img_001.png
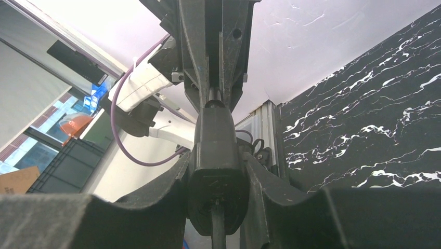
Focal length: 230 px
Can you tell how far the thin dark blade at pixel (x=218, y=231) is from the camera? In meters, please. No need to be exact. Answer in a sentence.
Along the camera's viewing axis, the thin dark blade at pixel (x=218, y=231) is 0.09 metres out.

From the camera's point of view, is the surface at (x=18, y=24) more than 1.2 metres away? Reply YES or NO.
YES

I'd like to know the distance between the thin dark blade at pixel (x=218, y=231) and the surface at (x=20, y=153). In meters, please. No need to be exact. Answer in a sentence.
As the crow flies, the thin dark blade at pixel (x=218, y=231) to the surface at (x=20, y=153) is 2.94 metres.

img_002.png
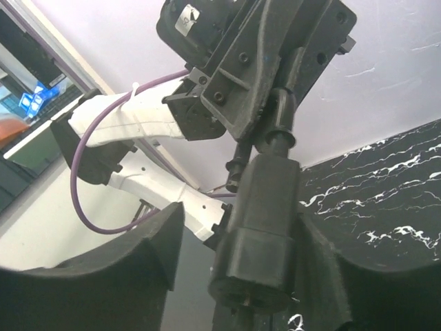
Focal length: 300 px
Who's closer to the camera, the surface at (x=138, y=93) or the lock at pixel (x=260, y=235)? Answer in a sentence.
Between the surface at (x=138, y=93) and the lock at pixel (x=260, y=235), the lens is nearest to the lock at pixel (x=260, y=235).

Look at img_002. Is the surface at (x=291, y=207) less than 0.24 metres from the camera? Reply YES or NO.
YES

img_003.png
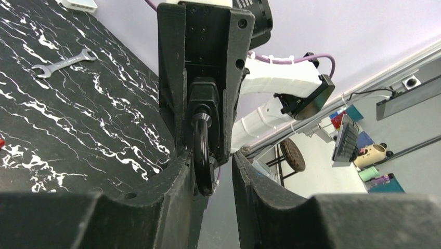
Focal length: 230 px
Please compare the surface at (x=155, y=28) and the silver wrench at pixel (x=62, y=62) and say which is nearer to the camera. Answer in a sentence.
In this photo, of the surface at (x=155, y=28) and the silver wrench at pixel (x=62, y=62), the one closer to the camera is the silver wrench at pixel (x=62, y=62).

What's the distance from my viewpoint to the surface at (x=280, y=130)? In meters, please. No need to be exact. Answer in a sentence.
The surface at (x=280, y=130) has a depth from the camera of 0.91 metres.

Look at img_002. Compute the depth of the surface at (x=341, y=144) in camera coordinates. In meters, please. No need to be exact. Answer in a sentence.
The camera sees the surface at (x=341, y=144) at a depth of 0.72 metres.

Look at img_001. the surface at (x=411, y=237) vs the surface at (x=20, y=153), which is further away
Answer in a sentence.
Between the surface at (x=20, y=153) and the surface at (x=411, y=237), the one that lies farther from the camera is the surface at (x=20, y=153).

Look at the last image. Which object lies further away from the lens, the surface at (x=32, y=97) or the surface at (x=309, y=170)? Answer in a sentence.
Between the surface at (x=32, y=97) and the surface at (x=309, y=170), the one lying at greater depth is the surface at (x=309, y=170).

